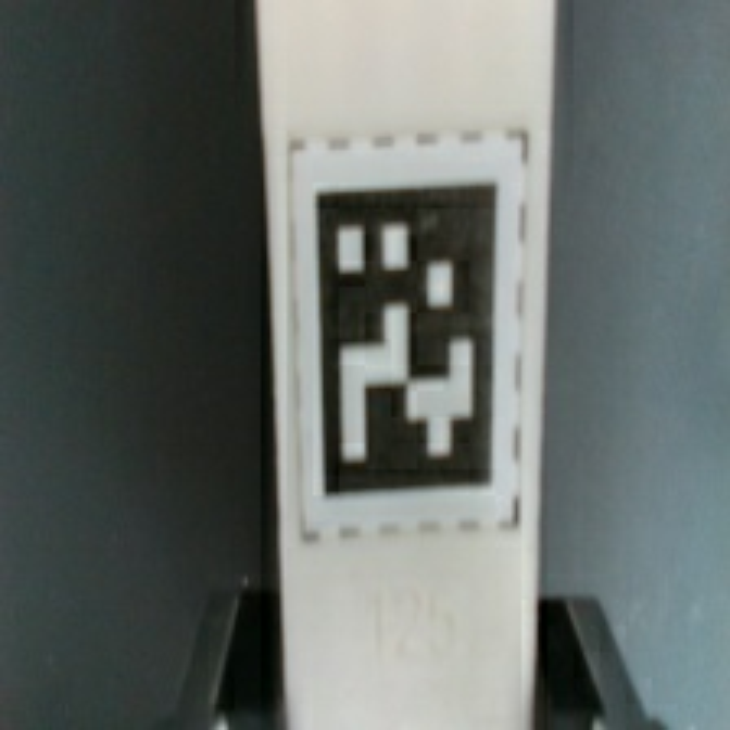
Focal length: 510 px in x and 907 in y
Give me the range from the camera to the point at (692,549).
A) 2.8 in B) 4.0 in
B
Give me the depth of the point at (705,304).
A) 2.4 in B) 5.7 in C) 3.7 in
C
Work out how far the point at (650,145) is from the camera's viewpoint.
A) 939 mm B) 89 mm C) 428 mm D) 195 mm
B
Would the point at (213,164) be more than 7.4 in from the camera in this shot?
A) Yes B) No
B
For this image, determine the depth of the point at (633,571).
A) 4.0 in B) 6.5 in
A
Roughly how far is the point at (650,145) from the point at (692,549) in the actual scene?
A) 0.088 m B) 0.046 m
B
